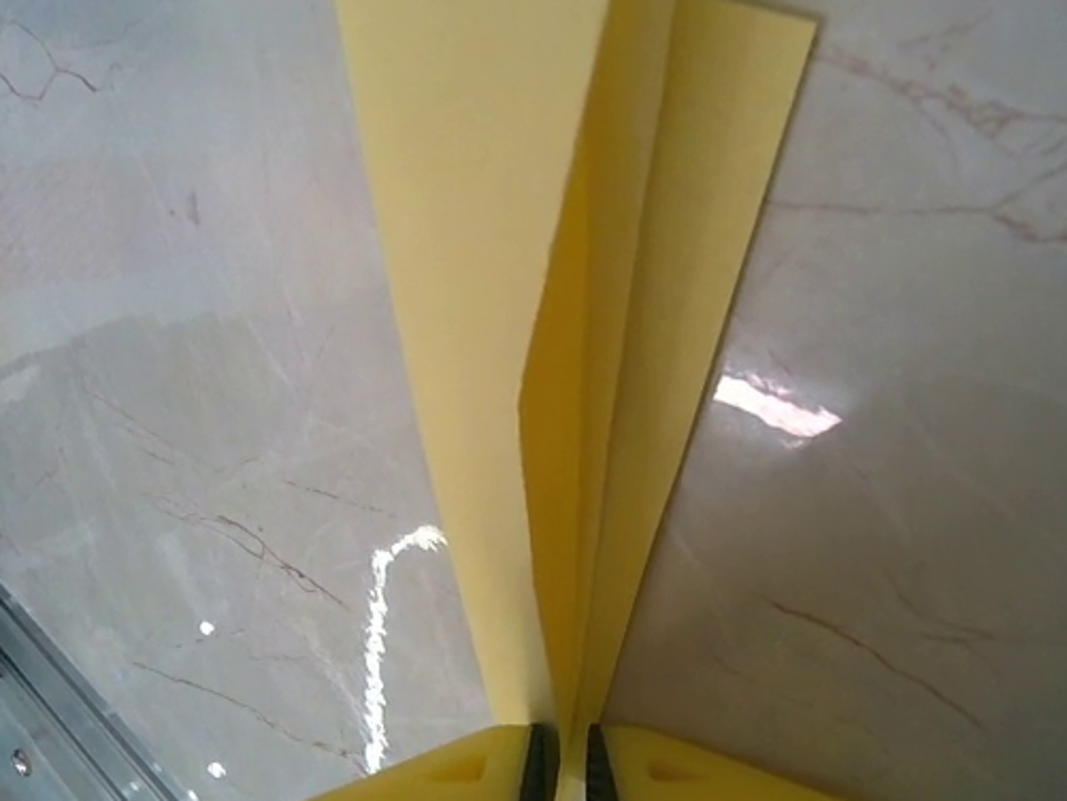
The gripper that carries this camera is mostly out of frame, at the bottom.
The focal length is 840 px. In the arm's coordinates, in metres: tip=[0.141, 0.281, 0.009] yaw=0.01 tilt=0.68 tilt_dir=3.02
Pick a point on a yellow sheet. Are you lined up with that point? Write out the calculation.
Yellow sheet: pixel (571, 118)
Where the gripper would land if lowered vertically: (574, 761)
Offset right in the picture ~ 0.002 m
Offset up in the picture ~ 0.067 m
Picture right, in the arm's axes = (cos(yaw), sin(yaw)) = (cos(0.01), sin(0.01)) = (1.000, 0.010)
Picture up, in the arm's axes = (-sin(yaw), cos(yaw)) = (-0.010, 1.000)
Move = offset right * picture right + offset up * picture up = 0.002 * (1.000, 0.010) + 0.067 * (-0.010, 1.000) = (0.001, 0.067) m
Target = tip + move = (0.141, 0.281) + (0.001, 0.067) = (0.142, 0.348) m
Distance to move = sqrt(0.001**2 + 0.067**2) = 0.067 m
Lined up (within 0.02 m)? 0.067 >= 0.02, so no
